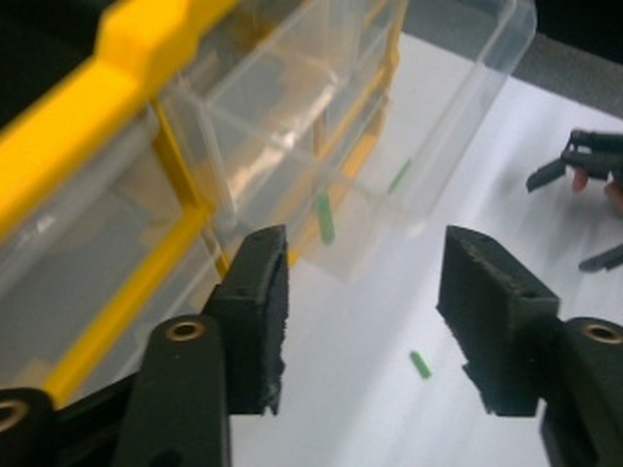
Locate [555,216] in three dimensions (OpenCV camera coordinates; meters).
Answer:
(0.274, -0.019, 0.460)

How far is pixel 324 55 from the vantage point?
0.683ft

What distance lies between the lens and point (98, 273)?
167 millimetres

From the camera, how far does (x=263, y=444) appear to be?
0.357 meters

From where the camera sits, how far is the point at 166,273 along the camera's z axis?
20.1cm

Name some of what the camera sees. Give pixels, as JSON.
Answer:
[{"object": "clear drawer", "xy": [374, 117]}]

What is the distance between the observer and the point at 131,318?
0.626 ft

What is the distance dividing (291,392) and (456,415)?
14.9cm

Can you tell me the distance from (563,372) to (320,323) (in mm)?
347

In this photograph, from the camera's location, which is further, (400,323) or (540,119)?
(540,119)

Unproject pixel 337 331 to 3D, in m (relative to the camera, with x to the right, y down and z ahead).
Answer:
(0.026, 0.093, 0.402)

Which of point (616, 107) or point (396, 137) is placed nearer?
point (396, 137)

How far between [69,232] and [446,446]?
34.7 cm

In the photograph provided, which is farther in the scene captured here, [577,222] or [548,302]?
[577,222]

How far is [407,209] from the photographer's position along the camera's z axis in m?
0.119

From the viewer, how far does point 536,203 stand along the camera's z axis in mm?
467

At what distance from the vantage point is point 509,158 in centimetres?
49.2

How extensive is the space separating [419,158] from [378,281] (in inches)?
12.20
